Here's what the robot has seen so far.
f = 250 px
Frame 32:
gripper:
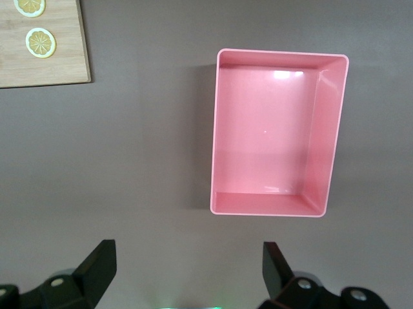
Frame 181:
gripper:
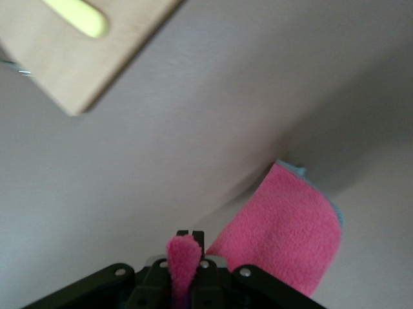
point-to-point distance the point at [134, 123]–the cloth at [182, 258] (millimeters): 184
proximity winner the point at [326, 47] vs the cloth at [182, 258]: cloth at [182, 258]
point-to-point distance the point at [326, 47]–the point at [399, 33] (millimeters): 56
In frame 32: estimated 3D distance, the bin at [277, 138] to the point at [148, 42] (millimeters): 359
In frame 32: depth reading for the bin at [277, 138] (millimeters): 581
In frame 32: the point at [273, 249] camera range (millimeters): 135
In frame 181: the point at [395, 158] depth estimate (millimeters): 235
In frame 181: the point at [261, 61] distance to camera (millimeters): 223
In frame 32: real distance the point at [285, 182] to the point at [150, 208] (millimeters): 336
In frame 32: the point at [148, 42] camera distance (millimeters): 532
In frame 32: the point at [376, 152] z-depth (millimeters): 590
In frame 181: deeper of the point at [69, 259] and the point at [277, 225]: point at [69, 259]
